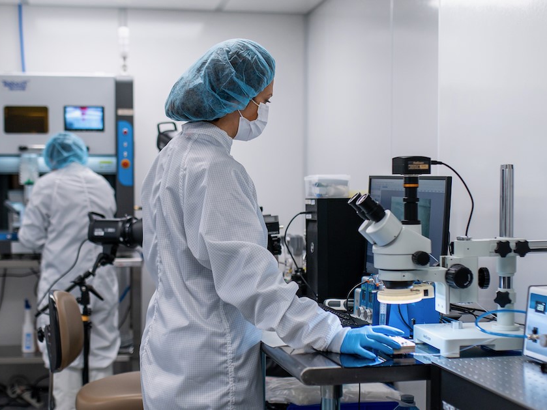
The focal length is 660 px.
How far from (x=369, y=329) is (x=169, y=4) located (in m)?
3.27

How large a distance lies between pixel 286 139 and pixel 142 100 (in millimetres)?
980

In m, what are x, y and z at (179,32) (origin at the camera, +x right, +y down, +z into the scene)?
(-0.61, -1.12, 4.33)

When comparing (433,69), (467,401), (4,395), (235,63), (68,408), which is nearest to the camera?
(467,401)

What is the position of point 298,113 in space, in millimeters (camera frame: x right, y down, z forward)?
(173, -623, 4481)

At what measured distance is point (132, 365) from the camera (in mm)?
4181

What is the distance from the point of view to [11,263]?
3.60 m

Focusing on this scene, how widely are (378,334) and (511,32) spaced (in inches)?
43.3

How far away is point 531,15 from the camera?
1.89 metres

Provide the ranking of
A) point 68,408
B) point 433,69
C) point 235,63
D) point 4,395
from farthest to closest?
point 4,395, point 68,408, point 433,69, point 235,63

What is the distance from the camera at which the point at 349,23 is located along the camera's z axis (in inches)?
139

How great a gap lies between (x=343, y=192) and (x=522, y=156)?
646mm

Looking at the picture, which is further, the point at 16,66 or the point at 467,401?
the point at 16,66

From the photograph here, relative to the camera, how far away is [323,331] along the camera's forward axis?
1413mm

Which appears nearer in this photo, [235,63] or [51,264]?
[235,63]

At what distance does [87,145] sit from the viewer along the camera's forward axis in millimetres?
3823

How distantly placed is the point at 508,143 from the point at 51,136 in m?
2.66

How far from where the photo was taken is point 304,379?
132cm

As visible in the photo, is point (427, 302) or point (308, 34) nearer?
point (427, 302)

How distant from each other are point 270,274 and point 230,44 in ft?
1.93

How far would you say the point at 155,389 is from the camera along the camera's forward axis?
62.1 inches

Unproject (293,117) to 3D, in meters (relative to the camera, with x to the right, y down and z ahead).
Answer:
(0.13, -0.59, 4.47)

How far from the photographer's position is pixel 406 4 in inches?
110
